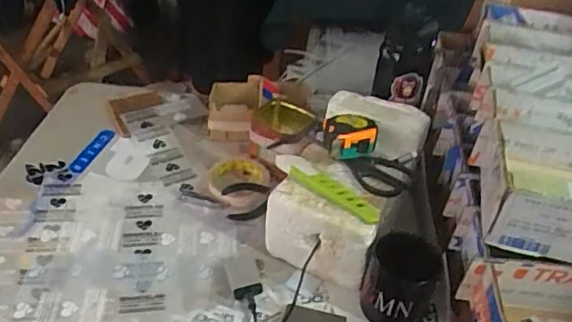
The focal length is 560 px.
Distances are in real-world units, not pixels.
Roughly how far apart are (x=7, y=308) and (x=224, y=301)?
0.886 ft

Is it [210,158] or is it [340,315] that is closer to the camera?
[340,315]

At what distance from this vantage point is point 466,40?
38.26 inches

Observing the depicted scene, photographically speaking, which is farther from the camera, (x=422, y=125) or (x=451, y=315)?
(x=422, y=125)

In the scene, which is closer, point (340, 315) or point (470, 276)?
point (470, 276)

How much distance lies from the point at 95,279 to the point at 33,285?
78 millimetres

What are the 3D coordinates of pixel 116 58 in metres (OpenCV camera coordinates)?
(-0.724, -0.439, 2.371)

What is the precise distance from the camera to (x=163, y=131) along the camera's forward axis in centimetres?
98.0

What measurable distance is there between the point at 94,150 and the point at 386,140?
489 millimetres

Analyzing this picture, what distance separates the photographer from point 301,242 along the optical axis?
2.422 feet

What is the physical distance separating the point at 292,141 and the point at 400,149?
15.9cm

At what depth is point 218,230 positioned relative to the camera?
0.810 meters

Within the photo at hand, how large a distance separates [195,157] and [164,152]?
2.16 inches

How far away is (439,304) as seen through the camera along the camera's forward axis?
0.701 meters

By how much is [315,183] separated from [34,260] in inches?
15.51

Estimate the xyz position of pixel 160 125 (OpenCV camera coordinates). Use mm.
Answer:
(-222, -64, 987)

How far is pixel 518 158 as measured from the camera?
68.1 cm

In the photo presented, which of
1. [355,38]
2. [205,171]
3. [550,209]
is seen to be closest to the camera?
[550,209]

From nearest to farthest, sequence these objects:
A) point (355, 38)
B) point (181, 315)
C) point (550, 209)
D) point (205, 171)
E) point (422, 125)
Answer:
1. point (550, 209)
2. point (181, 315)
3. point (422, 125)
4. point (205, 171)
5. point (355, 38)

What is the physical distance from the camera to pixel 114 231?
0.796 m

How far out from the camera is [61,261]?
0.742 m

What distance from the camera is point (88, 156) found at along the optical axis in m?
0.932

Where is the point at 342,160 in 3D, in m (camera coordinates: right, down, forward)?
(0.075, -0.001, 0.748)
